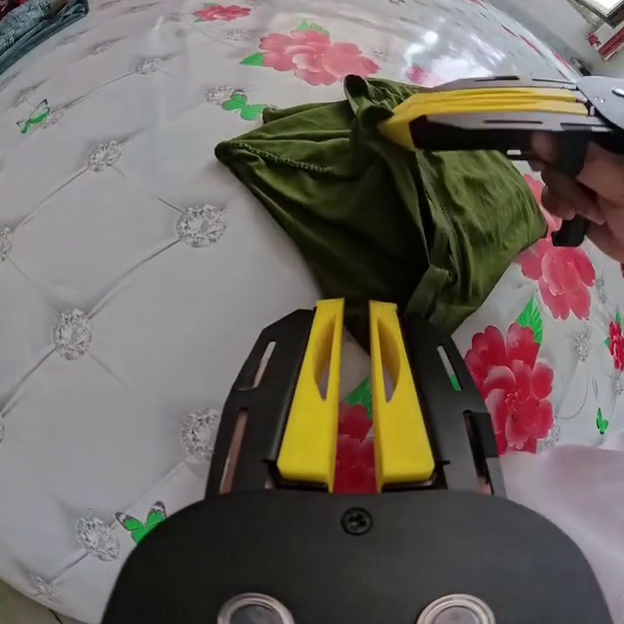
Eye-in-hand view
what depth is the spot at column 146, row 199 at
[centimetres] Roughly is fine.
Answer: 19 cm.
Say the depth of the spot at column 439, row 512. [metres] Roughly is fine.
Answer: 0.04 m.
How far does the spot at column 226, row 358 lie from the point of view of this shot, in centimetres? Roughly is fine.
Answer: 18 cm.
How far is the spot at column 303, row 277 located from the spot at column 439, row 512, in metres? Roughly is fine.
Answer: 0.17 m.
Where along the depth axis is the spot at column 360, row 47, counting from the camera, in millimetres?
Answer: 289 mm.
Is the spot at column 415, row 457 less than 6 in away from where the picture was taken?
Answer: Yes.
